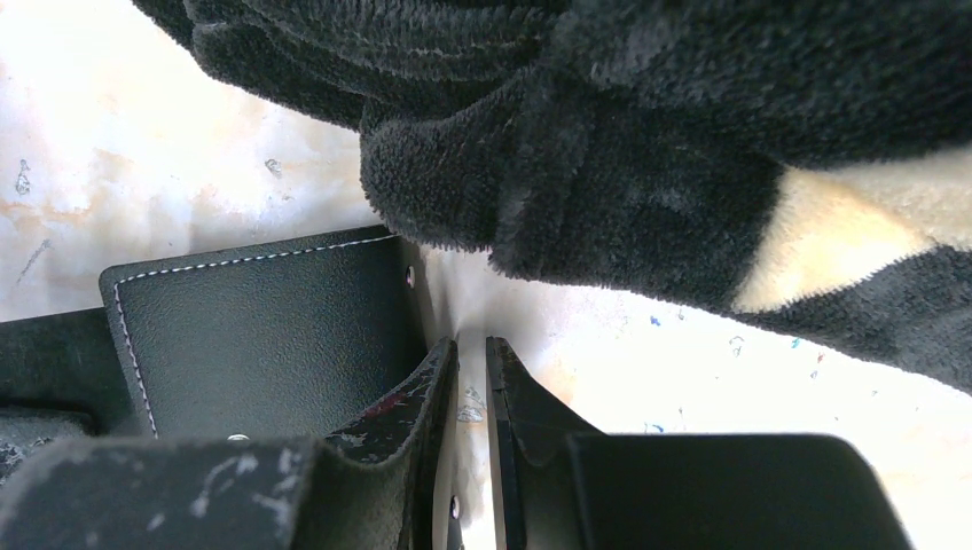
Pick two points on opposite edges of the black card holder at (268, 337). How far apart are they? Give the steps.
Real size ≈ 7.6 cm
Edge pixels: (121, 365), (419, 319)
Size in pixels = sqrt((419 - 121)^2 + (365 - 319)^2) = 302 px
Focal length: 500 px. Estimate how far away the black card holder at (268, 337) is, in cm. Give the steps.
Distance from the camera = focal length * real size / size in pixels = 500 * 7.6 / 302 = 12.6 cm
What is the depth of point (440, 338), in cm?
15.3
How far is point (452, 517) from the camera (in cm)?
16.0
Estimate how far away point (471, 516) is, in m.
0.162
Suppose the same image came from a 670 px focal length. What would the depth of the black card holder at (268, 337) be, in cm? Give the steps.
Distance from the camera = focal length * real size / size in pixels = 670 * 7.6 / 302 = 16.9 cm
